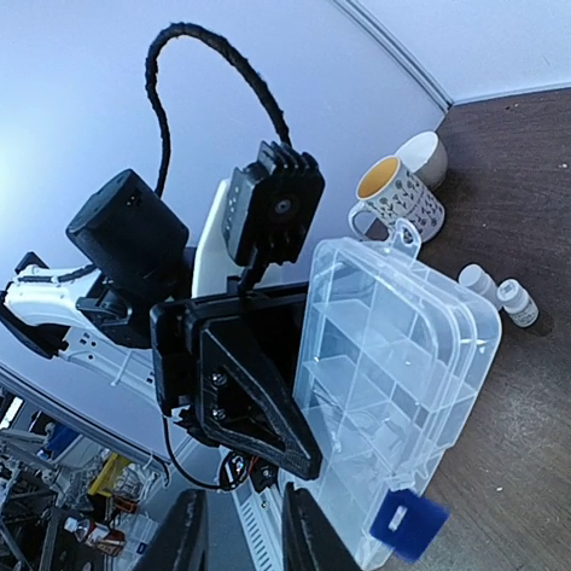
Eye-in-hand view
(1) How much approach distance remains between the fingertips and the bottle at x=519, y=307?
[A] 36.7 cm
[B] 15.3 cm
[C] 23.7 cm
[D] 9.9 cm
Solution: [C]
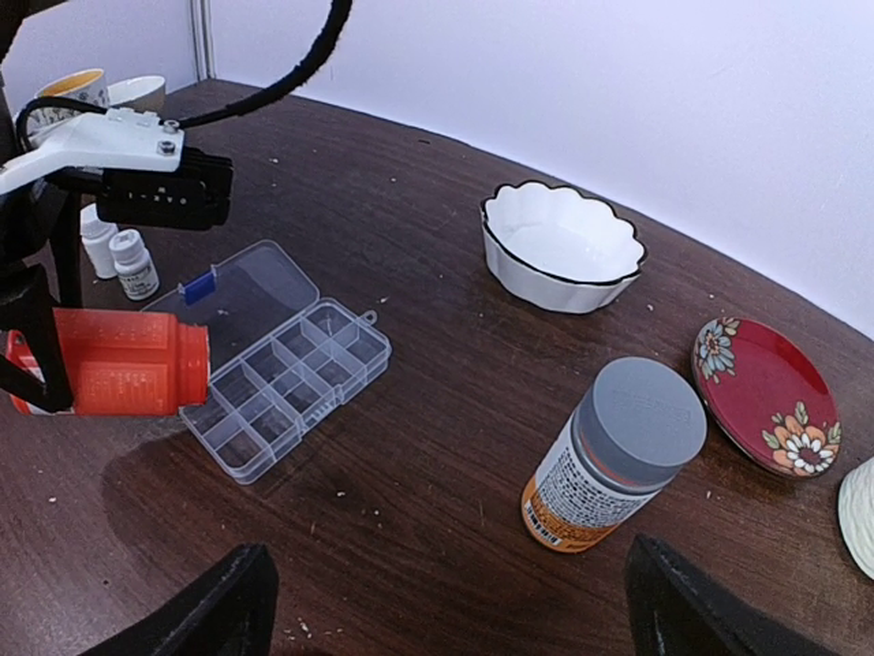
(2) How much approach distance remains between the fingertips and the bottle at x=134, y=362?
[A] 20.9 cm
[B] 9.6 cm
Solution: [B]
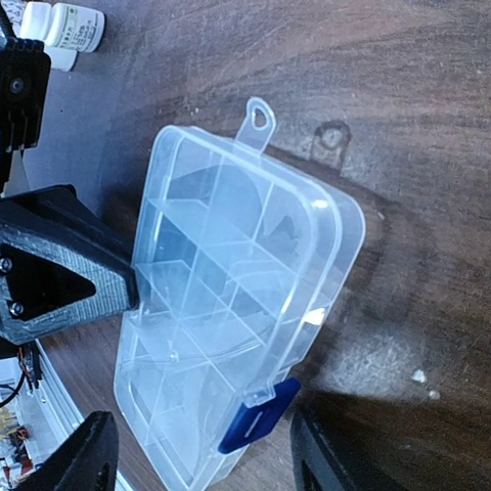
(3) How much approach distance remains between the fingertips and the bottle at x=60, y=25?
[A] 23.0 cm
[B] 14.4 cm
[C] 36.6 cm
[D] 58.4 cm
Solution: [B]
